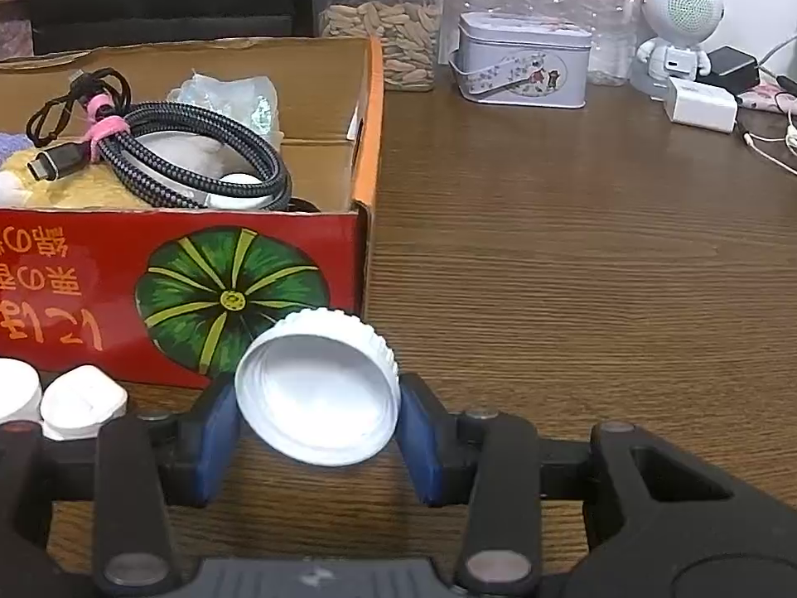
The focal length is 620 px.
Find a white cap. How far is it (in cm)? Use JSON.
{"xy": [315, 380], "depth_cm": 13.7}
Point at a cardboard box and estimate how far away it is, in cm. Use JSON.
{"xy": [43, 286], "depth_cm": 18.7}
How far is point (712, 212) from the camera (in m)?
0.32
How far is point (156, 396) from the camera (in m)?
0.20
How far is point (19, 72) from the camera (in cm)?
38.8
